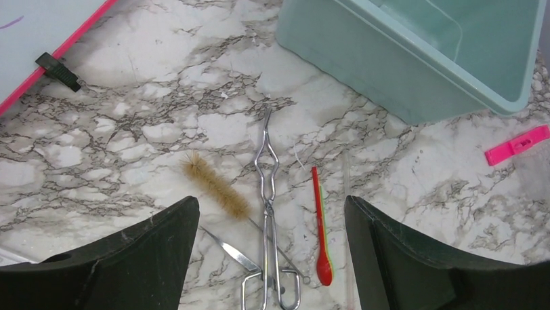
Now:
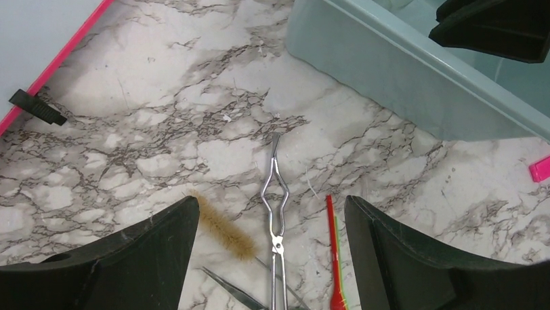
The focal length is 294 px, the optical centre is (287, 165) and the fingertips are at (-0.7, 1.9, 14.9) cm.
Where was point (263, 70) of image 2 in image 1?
[256, 57]
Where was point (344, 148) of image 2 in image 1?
[326, 127]
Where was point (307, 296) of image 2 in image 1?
[295, 257]
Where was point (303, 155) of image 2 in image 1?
[291, 131]
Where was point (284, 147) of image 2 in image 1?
[274, 124]
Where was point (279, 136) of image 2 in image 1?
[270, 114]
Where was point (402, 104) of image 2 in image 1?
[375, 88]
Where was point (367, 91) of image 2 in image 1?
[345, 77]
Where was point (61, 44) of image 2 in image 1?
[83, 18]
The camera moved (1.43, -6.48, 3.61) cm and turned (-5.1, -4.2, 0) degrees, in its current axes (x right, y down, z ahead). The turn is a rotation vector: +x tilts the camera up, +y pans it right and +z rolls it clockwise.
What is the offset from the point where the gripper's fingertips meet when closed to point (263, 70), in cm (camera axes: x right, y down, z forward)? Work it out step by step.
Match in image 1: (256, 57)
Lens distortion: small
Without the rotation = (256, 57) rotated by (5.1, 4.2, 0) degrees = (277, 27)
Shift in y = 27 - 70 = -43 px
Pixels from centre = 27 - 165 = -138 px
Depth = (focal length × move down - pixels from centre × move ahead) / shift = (294 × (-6.48) - (-138) × 3.61) / (-43) = (-1905.12 - (-498.18)) / (-43) = -1406.94 / (-43) = 32.7 cm
Right of the camera = (x - centre x) × depth / focal length = (263 - 287) × 32.7 / 294 = -2.7 cm
Down from the camera = (y - centre y) × depth / focal length = (70 - 165) × 32.7 / 294 = -10.6 cm
From the fingertips = (right, down, depth) - fingertips = (-2.7, -10.6, 32.7) - (-0.7, 1.9, 14.9) = (-2.0, -12.5, 17.8) cm
Would the fingertips close on that exact spot? no
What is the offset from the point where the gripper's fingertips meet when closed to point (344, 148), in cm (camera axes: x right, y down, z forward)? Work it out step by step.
Match in image 1: (326, 127)
Lens distortion: small
Without the rotation = (326, 127) rotated by (5.1, 4.2, 0) degrees = (349, 99)
Shift in y = 99 - 148 = -49 px
Pixels from centre = 99 - 165 = -66 px
Depth = (focal length × move down - pixels from centre × move ahead) / shift = (294 × (-6.48) - (-66) × 3.61) / (-49) = (-1905.12 - (-238.26)) / (-49) = -1666.86 / (-49) = 34.0 cm
Right of the camera = (x - centre x) × depth / focal length = (344 - 287) × 34.0 / 294 = 6.6 cm
Down from the camera = (y - centre y) × depth / focal length = (148 - 165) × 34.0 / 294 = -2.0 cm
From the fingertips = (right, down, depth) - fingertips = (6.6, -2.0, 34.0) - (-0.7, 1.9, 14.9) = (7.3, -3.9, 19.1) cm
Would the fingertips close on that exact spot? no
